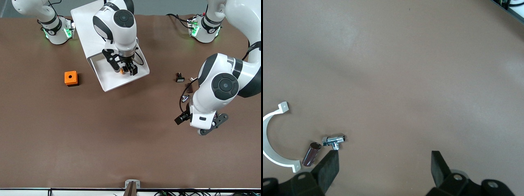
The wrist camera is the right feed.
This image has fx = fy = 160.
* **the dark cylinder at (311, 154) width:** 3 cm
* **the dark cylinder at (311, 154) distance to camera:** 43 cm
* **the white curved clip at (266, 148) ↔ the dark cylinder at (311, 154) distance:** 14 cm
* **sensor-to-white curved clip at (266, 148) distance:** 44 cm
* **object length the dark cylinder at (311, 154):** 7 cm
